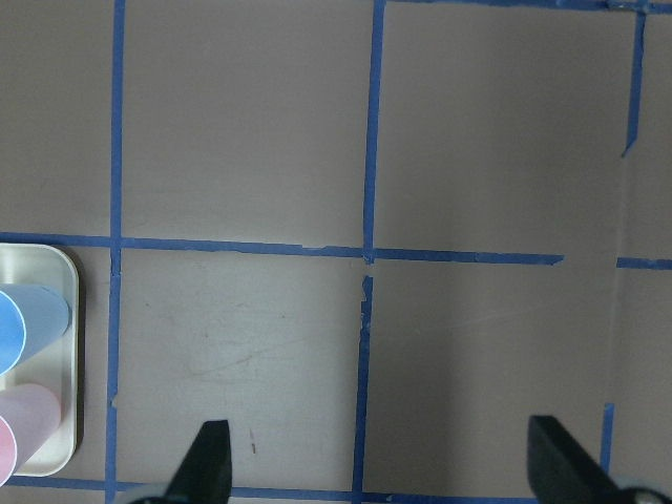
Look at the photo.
<question>Let me know the depth of the spot at pixel 438,447. Use mm.</question>
<answer>475</answer>
<question>Depth reading at the spot at pixel 16,387 in mm?</question>
<answer>447</answer>
<question>Looking at this photo, what's the depth of the spot at pixel 625,431 in mm?</question>
<answer>475</answer>
<question>What's the as-the-crow-flies distance from the spot at pixel 131,198 to the spot at pixel 554,152 in mm?</question>
<answer>403</answer>
<question>What's the range from the camera to the spot at pixel 456,132 in mm?</question>
<answer>459</answer>
<question>what depth is the spot at pixel 131,198 at
Use mm.</question>
<answer>462</answer>
